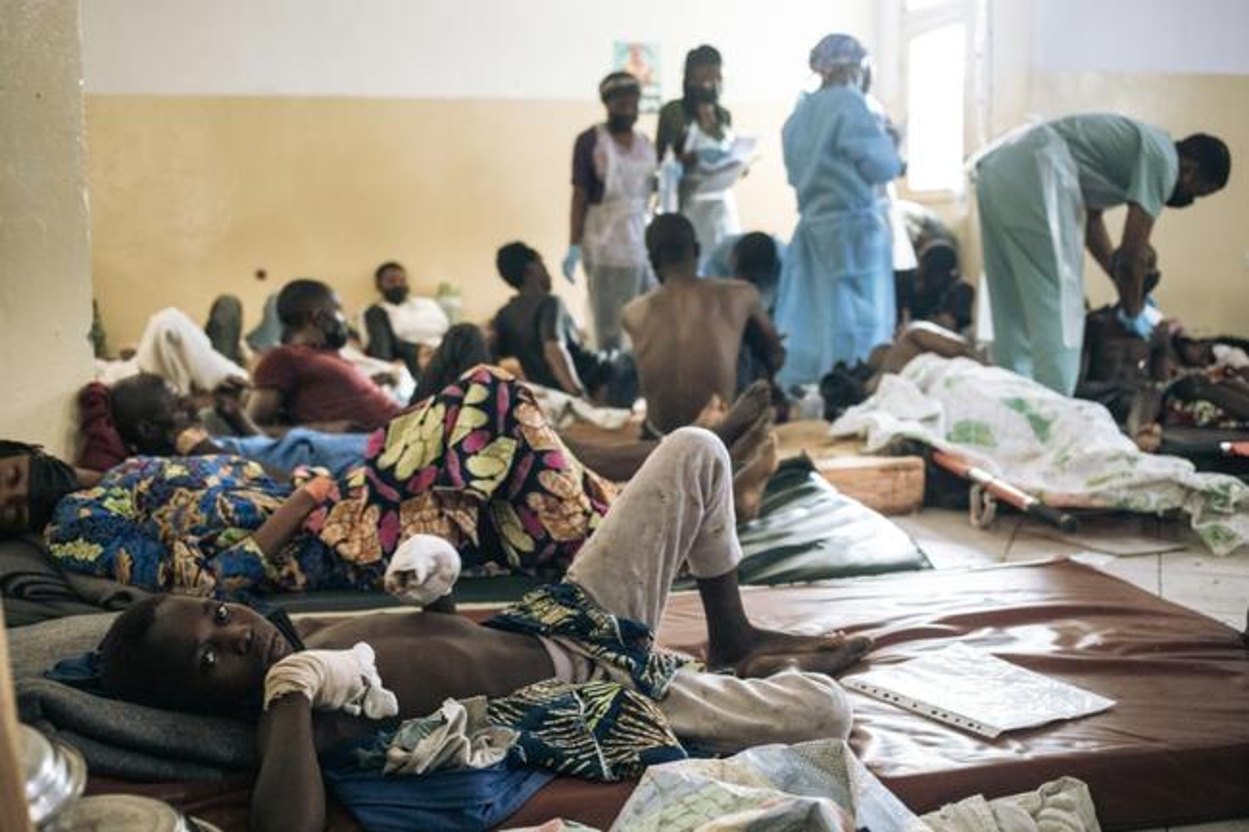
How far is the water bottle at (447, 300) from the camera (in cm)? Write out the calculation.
Opposite edges: (440, 283), (463, 320)
Real size ≈ 30.1 cm
Apparent size = √((463 − 440)² + (320 − 283)²) = 44 px
Focal length ≈ 1230 px
Distance = focal length × real size / apparent size = 1230 × 30.1 / 44 = 841.4 cm
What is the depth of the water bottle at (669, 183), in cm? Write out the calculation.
Opposite edges: (670, 153), (669, 212)
Real size ≈ 31.5 cm
Apparent size = √((670 − 669)² + (212 − 153)²) = 59 px
Distance = focal length × real size / apparent size = 1230 × 31.5 / 59 = 656.7 cm
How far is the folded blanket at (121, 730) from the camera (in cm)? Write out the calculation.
Opposite edges: (19, 713), (257, 768)
Real size ≈ 34.9 cm
Apparent size = √((257 − 19)² + (768 − 713)²) = 244 px
Distance = focal length × real size / apparent size = 1230 × 34.9 / 244 = 175.9 cm
